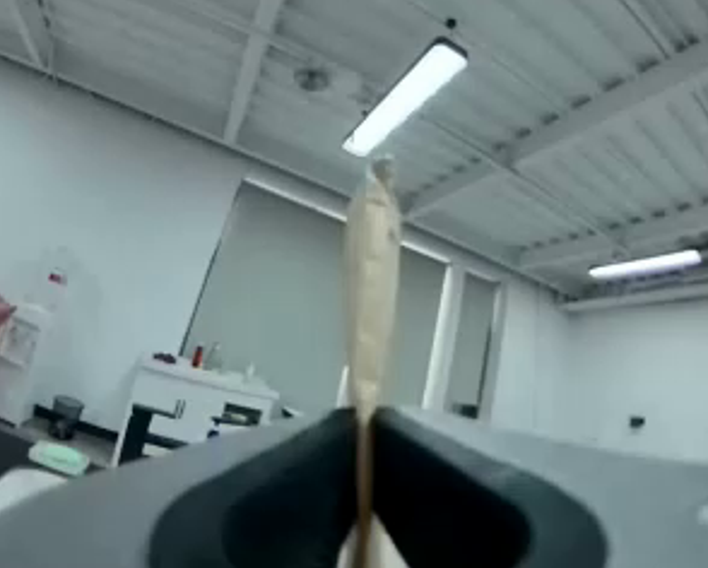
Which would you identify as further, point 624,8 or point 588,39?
point 588,39

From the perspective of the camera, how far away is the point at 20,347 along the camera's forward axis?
76.74 inches

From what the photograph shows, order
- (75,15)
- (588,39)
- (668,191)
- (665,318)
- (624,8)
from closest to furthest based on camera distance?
1. (624,8)
2. (588,39)
3. (75,15)
4. (668,191)
5. (665,318)

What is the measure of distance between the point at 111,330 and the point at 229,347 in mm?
949

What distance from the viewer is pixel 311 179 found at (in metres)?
3.261

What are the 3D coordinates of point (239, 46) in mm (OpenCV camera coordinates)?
(-760, -1540, 2016)

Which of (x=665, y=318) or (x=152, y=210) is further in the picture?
(x=665, y=318)

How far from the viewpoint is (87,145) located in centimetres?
249.4

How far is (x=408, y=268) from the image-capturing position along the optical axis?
3.911 meters

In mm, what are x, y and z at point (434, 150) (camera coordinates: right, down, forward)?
(644, -1050, 2711)

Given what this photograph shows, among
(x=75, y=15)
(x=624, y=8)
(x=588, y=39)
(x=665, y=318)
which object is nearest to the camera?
(x=624, y=8)

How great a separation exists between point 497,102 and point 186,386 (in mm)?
2752

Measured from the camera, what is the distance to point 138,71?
7.911 feet

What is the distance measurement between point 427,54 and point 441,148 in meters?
1.245

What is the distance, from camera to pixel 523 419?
4.262 m

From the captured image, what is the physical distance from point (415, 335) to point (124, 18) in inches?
150.43

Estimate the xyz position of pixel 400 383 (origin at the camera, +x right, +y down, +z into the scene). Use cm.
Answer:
(47.7, 102.9, 370.5)

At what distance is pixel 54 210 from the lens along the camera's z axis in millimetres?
2348

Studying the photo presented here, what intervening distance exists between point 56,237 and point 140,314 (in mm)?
908

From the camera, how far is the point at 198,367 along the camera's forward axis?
8.791 feet

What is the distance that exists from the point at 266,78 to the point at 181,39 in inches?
26.05

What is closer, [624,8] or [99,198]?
[624,8]

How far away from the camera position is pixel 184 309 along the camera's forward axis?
9.178 ft
